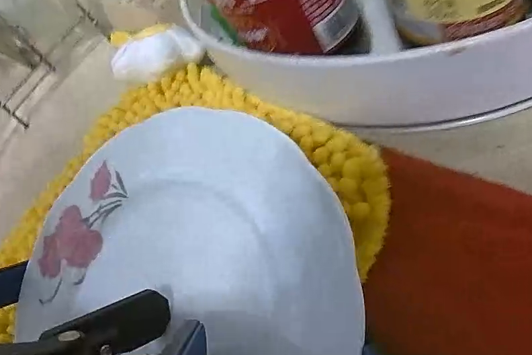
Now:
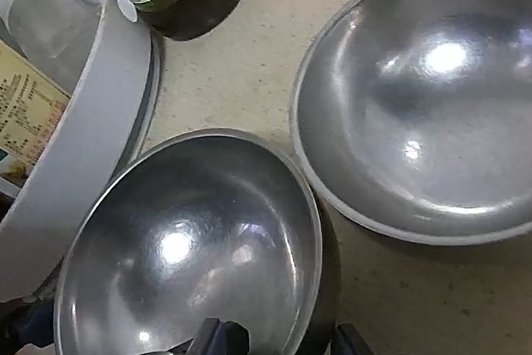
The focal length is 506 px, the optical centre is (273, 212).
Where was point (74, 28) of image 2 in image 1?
out of view
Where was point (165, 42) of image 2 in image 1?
out of view
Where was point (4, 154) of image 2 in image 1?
out of view
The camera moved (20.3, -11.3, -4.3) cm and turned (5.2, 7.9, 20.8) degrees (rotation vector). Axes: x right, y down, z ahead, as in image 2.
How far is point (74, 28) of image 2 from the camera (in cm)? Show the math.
In image 1: out of view, so can't triangulate
Depth ≈ 29.5 cm
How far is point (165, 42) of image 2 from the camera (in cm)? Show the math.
In image 1: out of view, so can't triangulate
Depth ≈ 33.4 cm
